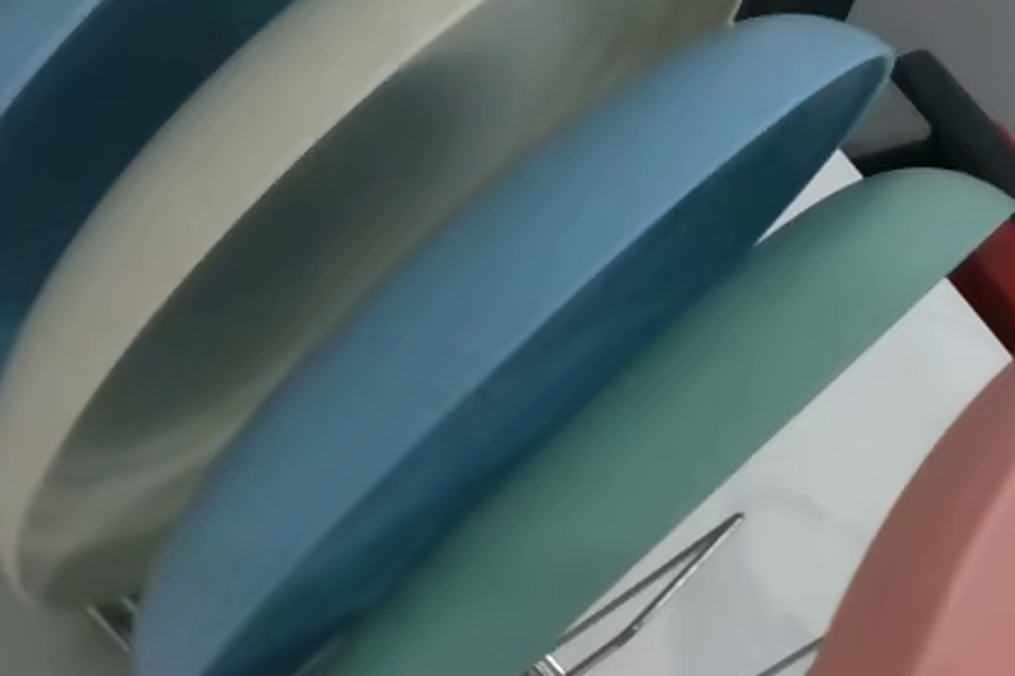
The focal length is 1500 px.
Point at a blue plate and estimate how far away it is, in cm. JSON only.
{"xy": [637, 207], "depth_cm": 23.8}
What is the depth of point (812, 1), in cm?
135.2
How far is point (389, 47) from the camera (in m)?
0.228
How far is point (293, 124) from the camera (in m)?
0.227
